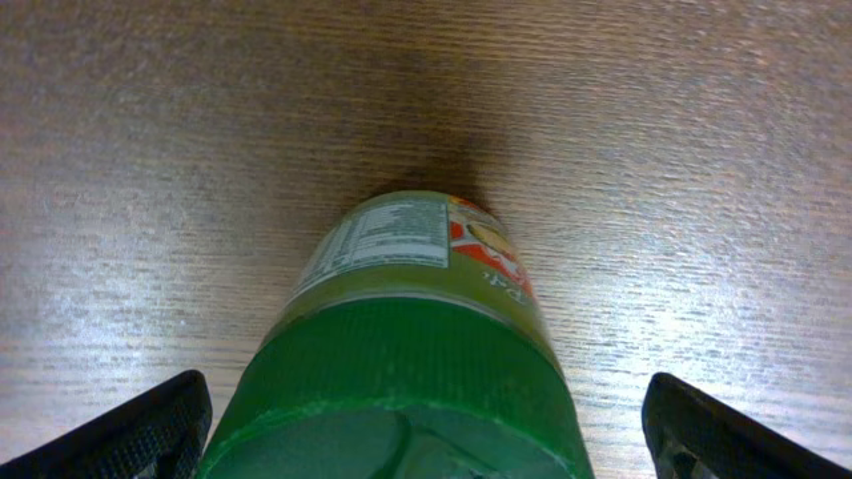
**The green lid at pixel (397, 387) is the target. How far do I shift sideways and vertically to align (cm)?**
Slide 0.3cm to the left and 3.1cm up.

